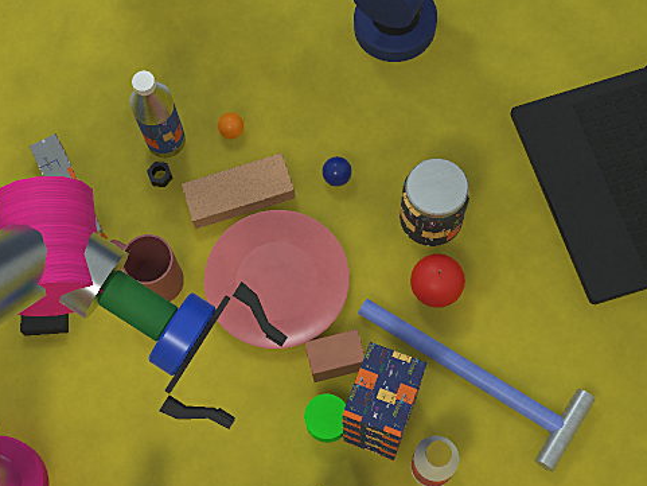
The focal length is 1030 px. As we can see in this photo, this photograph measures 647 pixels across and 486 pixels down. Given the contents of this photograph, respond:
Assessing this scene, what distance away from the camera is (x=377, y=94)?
1542 mm

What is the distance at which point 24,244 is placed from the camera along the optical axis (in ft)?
3.088

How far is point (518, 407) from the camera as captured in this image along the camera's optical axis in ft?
4.451

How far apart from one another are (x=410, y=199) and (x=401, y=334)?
0.182m

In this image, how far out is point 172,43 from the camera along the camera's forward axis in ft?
5.190

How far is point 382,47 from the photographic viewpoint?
5.016 ft

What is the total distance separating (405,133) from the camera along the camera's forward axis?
1.519 metres

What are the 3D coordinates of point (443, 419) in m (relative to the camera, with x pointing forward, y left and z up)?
(1.375, -0.158, -0.233)

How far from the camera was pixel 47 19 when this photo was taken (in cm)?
160.4

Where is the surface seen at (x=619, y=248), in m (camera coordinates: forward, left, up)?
(1.438, -0.402, -0.008)

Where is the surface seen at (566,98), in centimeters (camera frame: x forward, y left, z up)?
(151.7, -34.9, 20.7)

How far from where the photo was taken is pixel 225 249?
1.450m

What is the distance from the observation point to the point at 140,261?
1439 millimetres
